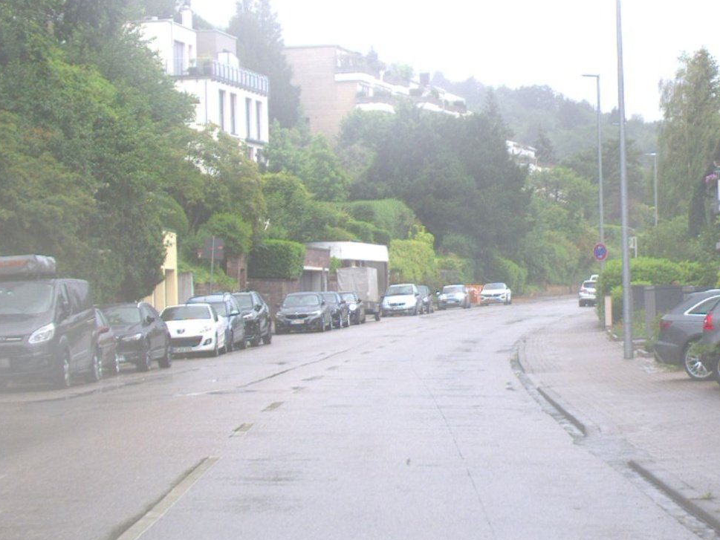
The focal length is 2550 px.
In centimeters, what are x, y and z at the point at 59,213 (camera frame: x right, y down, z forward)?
(-650, -121, 5524)

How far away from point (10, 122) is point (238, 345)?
39.0 feet

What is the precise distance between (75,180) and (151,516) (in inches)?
1594

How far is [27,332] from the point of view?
4329 centimetres

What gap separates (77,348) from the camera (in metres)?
43.3

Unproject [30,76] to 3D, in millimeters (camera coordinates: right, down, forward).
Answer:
(-7830, -4561, 60886)

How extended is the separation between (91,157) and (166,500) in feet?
139

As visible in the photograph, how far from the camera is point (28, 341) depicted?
43.2m

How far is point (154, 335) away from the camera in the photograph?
5378 centimetres

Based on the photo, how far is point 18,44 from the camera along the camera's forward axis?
66.9m

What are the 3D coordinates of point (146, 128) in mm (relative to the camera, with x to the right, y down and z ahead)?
(-5955, -3920, 71162)

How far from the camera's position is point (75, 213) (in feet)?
185

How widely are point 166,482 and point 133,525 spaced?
338 cm

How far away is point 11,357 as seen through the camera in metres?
43.1

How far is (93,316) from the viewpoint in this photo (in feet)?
142

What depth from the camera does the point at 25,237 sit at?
184 ft
